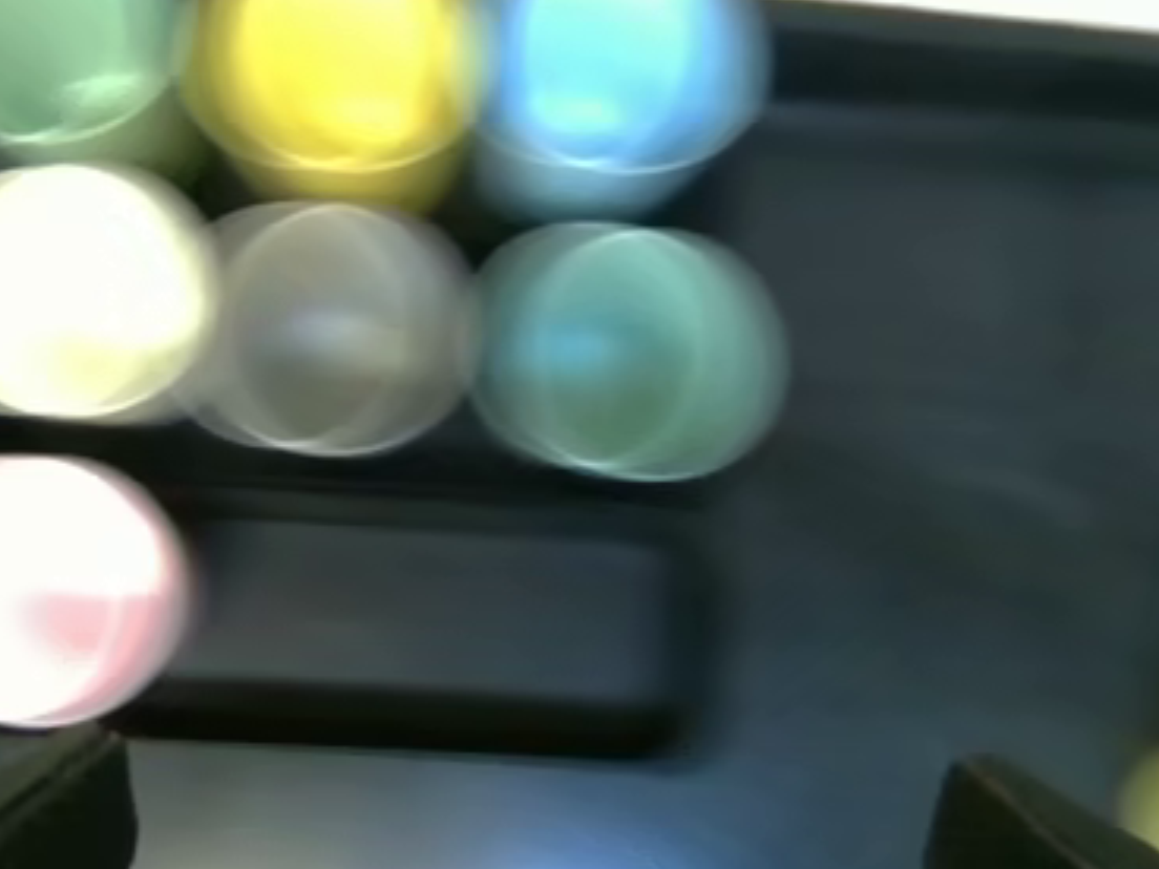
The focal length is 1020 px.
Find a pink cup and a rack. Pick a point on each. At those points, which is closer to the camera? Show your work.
Pink cup: pixel (20, 590), depth ~ 28.7 cm
Rack: pixel (442, 631), depth ~ 37.9 cm
Compare the depths: 28.7 < 37.9
Closer: pink cup
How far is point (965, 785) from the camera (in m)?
0.091
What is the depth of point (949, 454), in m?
0.402
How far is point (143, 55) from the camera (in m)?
0.309
